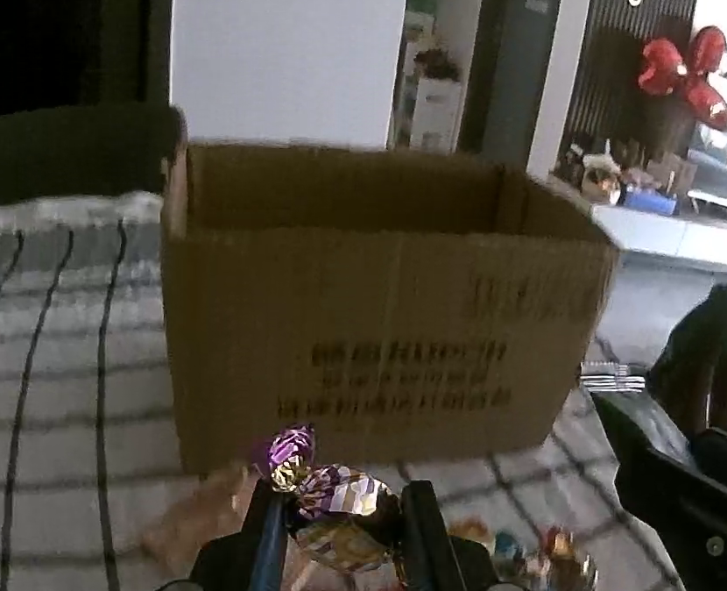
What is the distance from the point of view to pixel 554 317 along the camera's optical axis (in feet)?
0.884

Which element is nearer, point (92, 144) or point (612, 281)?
point (612, 281)

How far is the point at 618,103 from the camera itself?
2.346 metres

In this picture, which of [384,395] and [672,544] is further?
[384,395]

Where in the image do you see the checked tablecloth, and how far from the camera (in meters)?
(0, 466), 0.259 meters

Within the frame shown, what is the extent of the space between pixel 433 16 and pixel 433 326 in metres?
4.198

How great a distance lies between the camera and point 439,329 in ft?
0.842

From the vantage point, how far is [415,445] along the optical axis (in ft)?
0.998

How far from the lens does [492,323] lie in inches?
10.35

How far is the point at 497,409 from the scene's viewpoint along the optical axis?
301 mm

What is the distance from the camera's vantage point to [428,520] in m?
0.097

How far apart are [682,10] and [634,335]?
5.607ft

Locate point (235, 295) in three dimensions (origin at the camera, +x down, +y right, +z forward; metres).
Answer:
(-0.001, -0.054, 0.223)

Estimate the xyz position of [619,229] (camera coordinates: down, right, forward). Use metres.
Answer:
(-0.322, 1.152, 2.231)

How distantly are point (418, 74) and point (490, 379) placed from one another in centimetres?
362.3

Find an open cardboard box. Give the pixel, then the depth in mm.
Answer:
(385, 308), 243 mm

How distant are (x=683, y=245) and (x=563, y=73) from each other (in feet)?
3.389

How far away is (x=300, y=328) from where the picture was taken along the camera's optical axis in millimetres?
240

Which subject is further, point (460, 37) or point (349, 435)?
point (460, 37)
